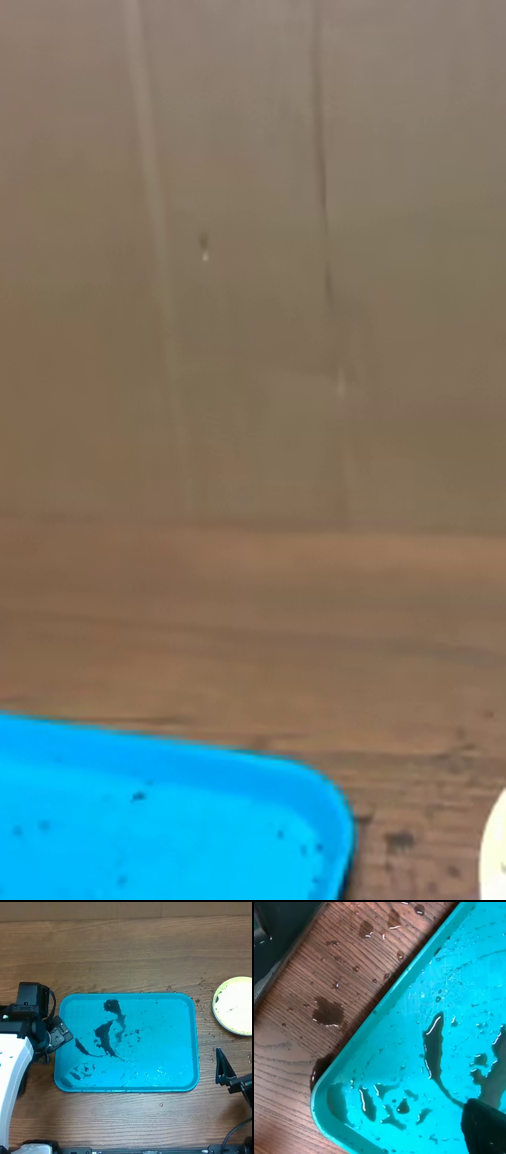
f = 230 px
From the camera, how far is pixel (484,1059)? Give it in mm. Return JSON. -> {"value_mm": 228}
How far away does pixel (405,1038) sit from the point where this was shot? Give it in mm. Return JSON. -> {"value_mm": 215}
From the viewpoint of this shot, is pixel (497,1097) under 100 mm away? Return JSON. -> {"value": false}
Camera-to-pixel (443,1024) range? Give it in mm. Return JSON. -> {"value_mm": 216}
